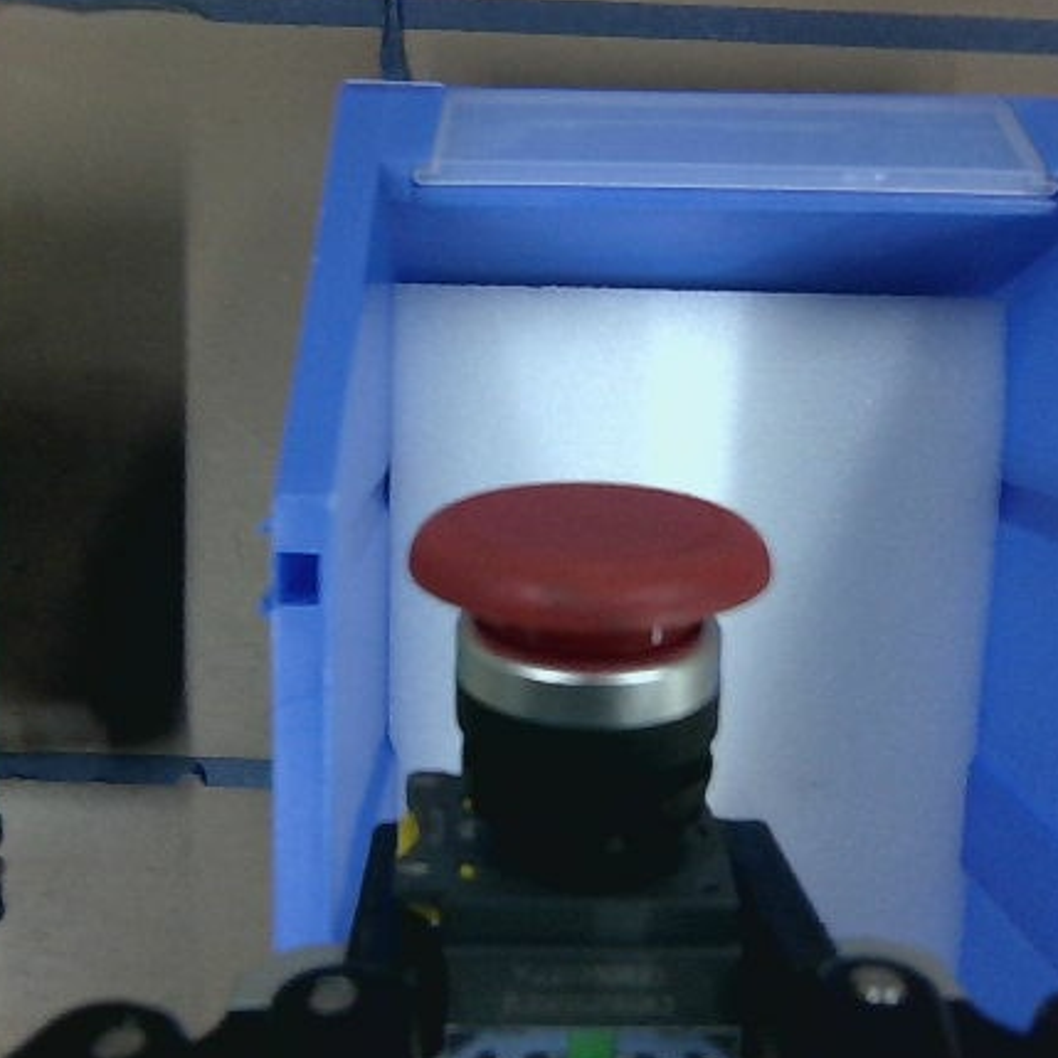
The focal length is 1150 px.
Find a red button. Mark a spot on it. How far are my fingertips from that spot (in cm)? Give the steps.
Where the fingertips would meet: at (570, 891), depth ≈ 16.0 cm
Red button: at (565, 570), depth ≈ 12.5 cm
Forward = object depth - fingertip depth = 12.5 - 16.0 = -3.5 cm
Right of the fingertips ≈ -0.3 cm
Down from the fingertips ≈ -4.8 cm
Distance = √(forward² + right² + down²) = √((-3.5)² + (-0.3)² + (-4.8)²) = 5.9 cm
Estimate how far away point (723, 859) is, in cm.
13.8
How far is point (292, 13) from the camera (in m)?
0.339
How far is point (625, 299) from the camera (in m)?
0.321
